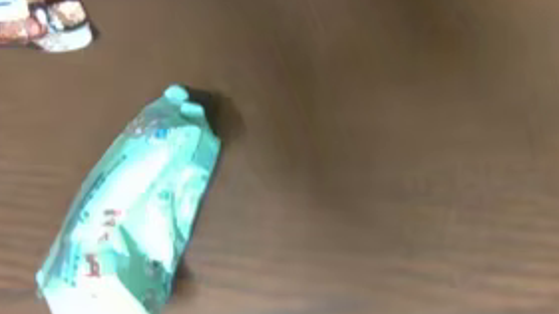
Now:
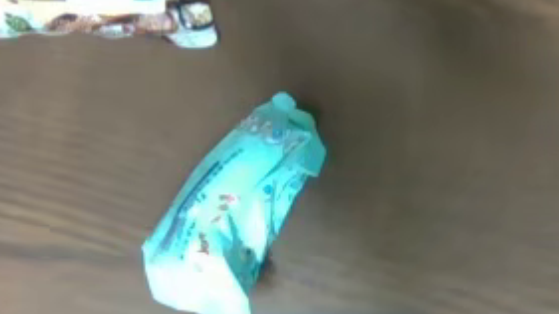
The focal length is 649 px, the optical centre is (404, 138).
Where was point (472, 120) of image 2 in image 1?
[386, 85]
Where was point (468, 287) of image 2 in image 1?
[403, 264]
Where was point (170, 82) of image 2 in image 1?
[48, 92]
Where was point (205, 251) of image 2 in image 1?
[96, 274]
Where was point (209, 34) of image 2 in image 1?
[84, 34]
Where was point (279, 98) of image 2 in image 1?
[171, 91]
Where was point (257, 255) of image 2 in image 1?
[166, 266]
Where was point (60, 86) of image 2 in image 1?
out of view
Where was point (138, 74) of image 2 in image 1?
[11, 88]
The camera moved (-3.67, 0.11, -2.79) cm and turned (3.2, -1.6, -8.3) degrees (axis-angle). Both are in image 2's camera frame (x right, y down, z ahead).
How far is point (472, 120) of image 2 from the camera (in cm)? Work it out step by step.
In image 1: (386, 85)
Lens distortion: small
Without the rotation = (386, 85) rotated by (-3.2, 1.6, 8.3) degrees = (409, 121)
Parallax in x = 409 - 472 = -63 px
Pixels from centre = 409 - 404 = 5 px
Depth = (focal length · move right - pixels from centre · move ahead) / parallax = (649 · (-3.67) - 5 · (-2.79)) / (-63) = (-2381.83 - (-13.95)) / (-63) = -2367.88 / (-63) = 37.6 cm
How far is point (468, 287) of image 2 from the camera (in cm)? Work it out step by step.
In image 1: (403, 264)
Lens distortion: small
Without the rotation = (403, 264) rotated by (-3.2, 1.6, 8.3) degrees = (400, 302)
Parallax in x = 400 - 468 = -68 px
Pixels from centre = 400 - 404 = -4 px
Depth = (focal length · move right - pixels from centre · move ahead) / parallax = (649 · (-3.67) - (-4) · (-2.79)) / (-68) = (-2381.83 - 11.16) / (-68) = -2392.99 / (-68) = 35.2 cm
